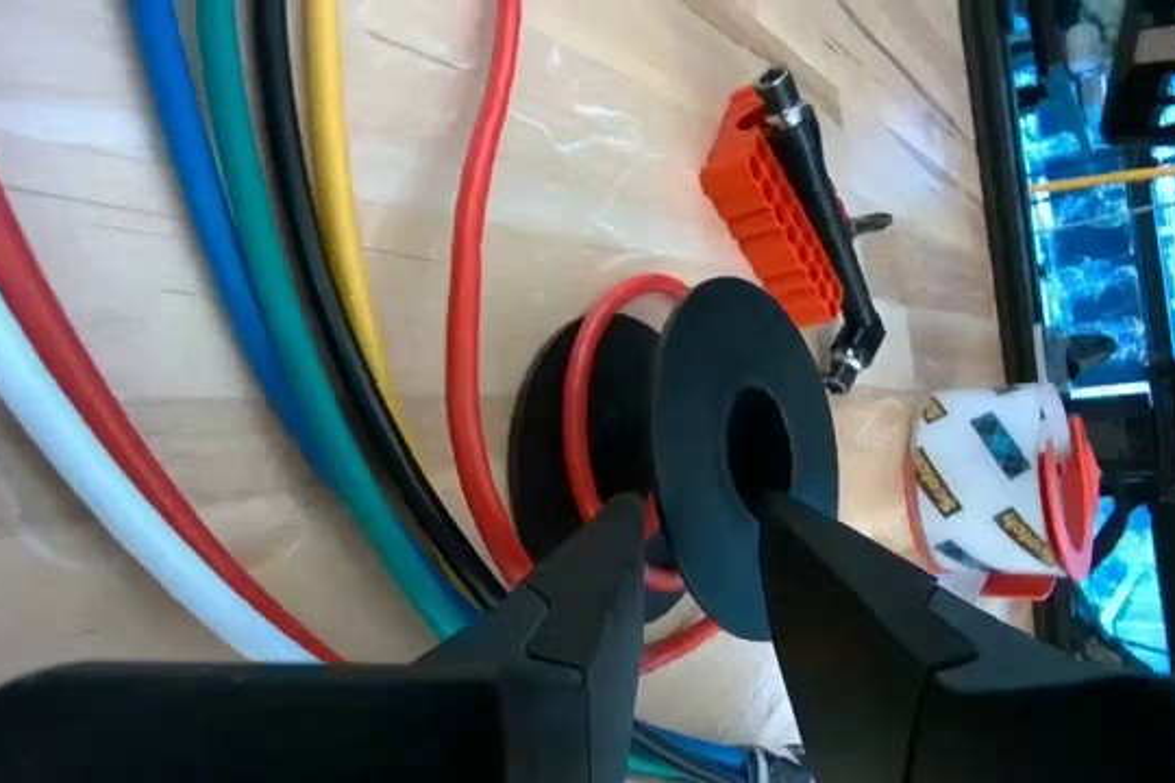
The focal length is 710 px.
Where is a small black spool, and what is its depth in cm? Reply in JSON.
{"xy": [740, 412], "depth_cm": 13.0}
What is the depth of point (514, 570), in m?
0.110
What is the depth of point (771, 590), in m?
0.092
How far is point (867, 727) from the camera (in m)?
0.065
